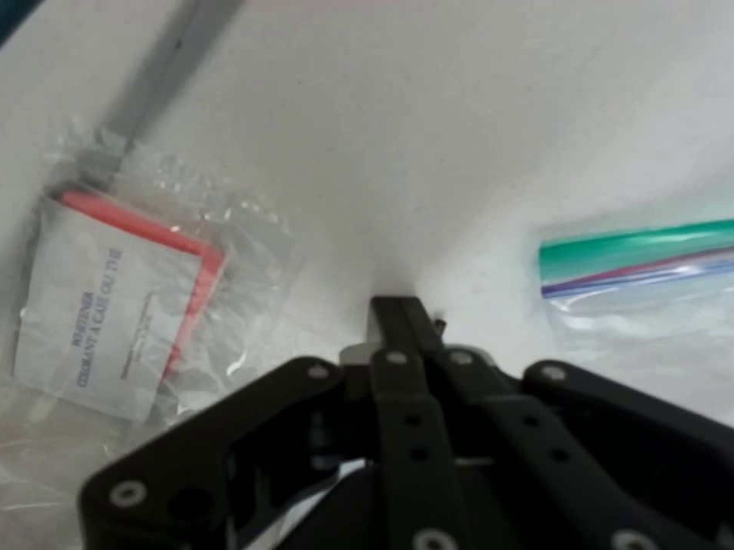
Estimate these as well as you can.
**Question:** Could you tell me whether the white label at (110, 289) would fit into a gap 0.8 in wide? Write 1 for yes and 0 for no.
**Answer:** 0

